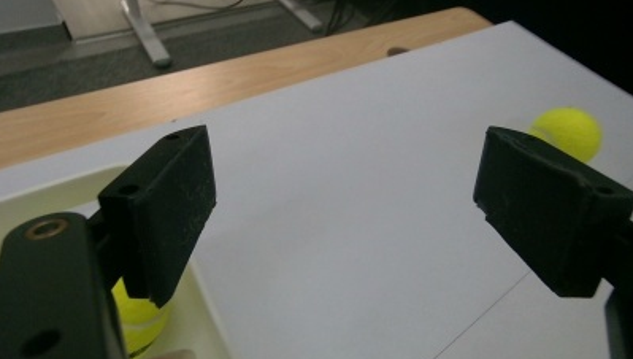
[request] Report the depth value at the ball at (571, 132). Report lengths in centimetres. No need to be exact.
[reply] Approx. 33 centimetres.
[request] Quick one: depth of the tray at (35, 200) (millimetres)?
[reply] Approx. 180 millimetres.
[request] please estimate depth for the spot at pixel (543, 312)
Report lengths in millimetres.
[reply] Approx. 270 millimetres.
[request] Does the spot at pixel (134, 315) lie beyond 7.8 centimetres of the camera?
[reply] Yes.
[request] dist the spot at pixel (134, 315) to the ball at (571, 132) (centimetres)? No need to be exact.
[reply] Approx. 40 centimetres.
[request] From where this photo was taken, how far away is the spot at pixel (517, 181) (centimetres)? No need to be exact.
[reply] Approx. 8 centimetres.
